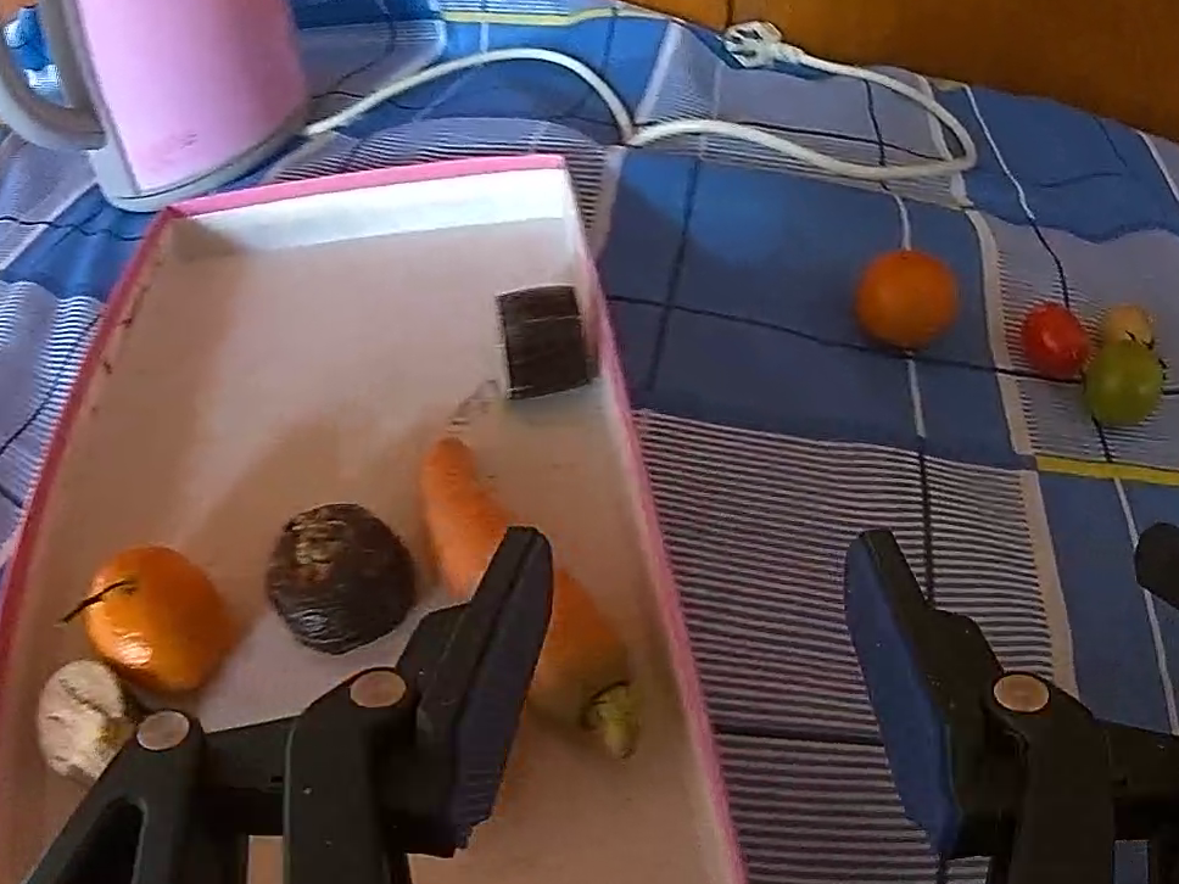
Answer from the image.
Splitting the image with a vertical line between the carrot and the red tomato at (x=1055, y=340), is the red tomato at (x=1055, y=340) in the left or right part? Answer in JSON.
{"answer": "right"}

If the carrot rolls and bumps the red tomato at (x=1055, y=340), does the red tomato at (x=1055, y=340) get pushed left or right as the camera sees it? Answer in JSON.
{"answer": "right"}

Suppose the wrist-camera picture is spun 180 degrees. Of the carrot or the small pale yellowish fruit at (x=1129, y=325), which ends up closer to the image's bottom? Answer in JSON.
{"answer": "the small pale yellowish fruit"}

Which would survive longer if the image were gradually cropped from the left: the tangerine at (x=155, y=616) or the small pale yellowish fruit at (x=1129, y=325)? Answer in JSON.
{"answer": "the small pale yellowish fruit"}

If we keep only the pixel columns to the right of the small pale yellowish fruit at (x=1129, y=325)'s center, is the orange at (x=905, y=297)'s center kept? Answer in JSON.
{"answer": "no"}

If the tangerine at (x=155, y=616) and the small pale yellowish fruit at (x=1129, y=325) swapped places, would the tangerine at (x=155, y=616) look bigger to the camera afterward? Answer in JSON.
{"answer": "no"}

